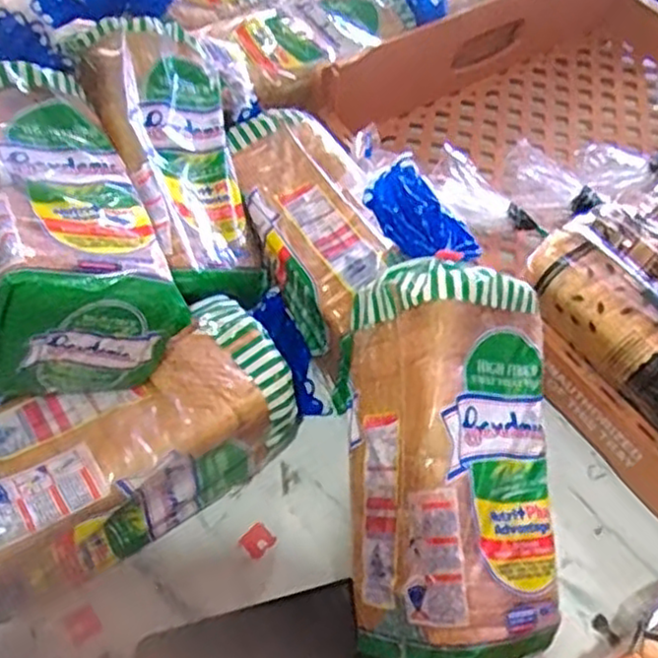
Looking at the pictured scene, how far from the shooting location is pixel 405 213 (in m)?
0.577

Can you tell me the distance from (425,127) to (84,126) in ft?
1.406

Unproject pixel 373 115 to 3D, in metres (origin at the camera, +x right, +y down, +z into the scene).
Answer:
(0.052, -0.246, 0.833)

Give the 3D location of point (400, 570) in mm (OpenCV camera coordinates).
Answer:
(47, 160, 481)

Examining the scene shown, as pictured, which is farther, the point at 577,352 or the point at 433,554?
the point at 577,352

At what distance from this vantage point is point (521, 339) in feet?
1.755

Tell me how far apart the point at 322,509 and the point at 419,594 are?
138mm

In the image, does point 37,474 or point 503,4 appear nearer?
point 37,474

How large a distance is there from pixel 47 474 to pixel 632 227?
0.497m

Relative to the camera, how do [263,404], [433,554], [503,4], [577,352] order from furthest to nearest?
1. [503,4]
2. [577,352]
3. [263,404]
4. [433,554]

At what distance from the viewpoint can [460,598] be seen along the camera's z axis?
0.438 metres

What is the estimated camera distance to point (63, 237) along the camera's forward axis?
0.483 meters

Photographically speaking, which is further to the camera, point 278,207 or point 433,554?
point 278,207

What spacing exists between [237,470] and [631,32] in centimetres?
82.3

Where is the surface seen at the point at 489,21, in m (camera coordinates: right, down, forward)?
(0.188, -0.363, 0.853)

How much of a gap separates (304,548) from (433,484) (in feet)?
0.482

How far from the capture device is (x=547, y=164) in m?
0.758

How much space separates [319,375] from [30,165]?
289mm

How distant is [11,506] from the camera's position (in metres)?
0.456

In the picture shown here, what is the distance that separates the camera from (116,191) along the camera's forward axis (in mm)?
551

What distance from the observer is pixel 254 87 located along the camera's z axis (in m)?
0.714

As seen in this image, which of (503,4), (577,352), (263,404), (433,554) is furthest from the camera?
(503,4)

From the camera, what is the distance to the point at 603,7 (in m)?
0.942
